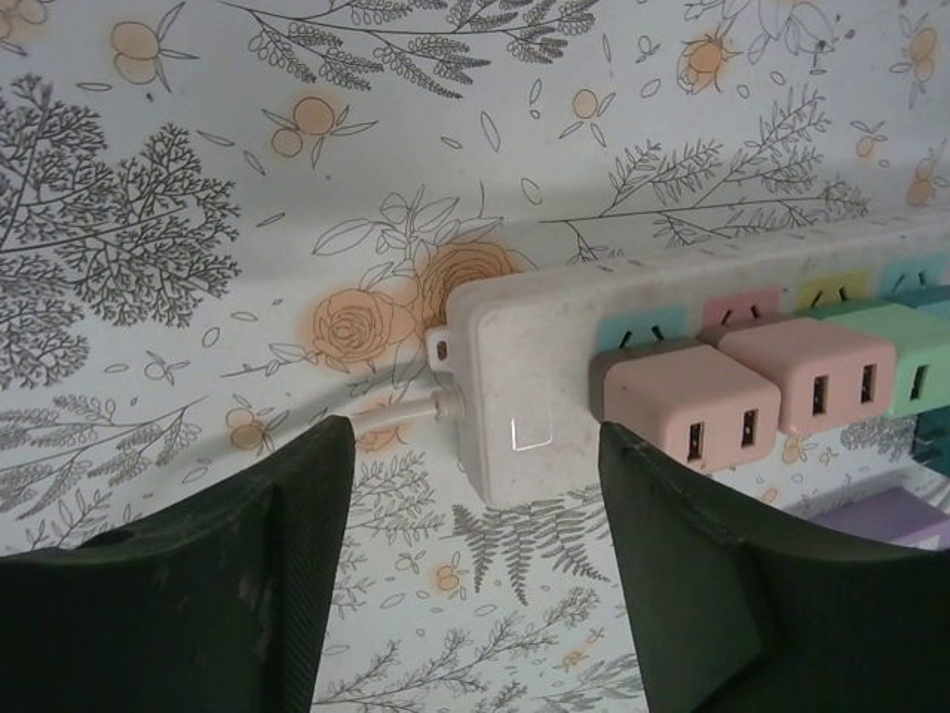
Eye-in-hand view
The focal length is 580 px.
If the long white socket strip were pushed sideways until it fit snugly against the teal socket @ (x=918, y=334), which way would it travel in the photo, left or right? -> right
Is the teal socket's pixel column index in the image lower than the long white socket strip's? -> no
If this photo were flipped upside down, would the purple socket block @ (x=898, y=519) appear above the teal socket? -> yes
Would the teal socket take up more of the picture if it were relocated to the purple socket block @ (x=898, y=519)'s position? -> no
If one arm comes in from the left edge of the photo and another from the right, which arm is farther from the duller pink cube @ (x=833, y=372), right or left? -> left
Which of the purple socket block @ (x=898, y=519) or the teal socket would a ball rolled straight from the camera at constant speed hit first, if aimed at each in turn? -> the teal socket
